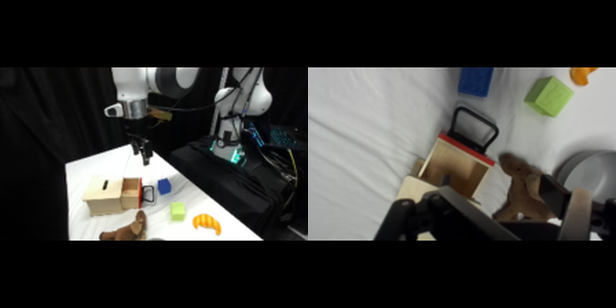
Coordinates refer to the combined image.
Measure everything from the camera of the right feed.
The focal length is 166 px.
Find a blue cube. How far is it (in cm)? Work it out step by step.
Pixel: (476, 80)
Edges: (459, 77), (490, 83)
Size in pixels = sqrt((490 - 459)^2 + (83 - 77)^2) = 32 px
Actual size: about 5.8 cm
Depth = focal length * actual size / size in pixels = 166 * 5.8 / 32 = 30.1 cm
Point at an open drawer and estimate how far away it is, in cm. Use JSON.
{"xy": [455, 171], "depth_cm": 39.9}
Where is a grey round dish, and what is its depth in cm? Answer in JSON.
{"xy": [590, 172], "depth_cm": 42.1}
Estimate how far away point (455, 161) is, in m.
0.393
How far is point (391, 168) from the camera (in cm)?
40.0
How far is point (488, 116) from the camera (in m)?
0.375
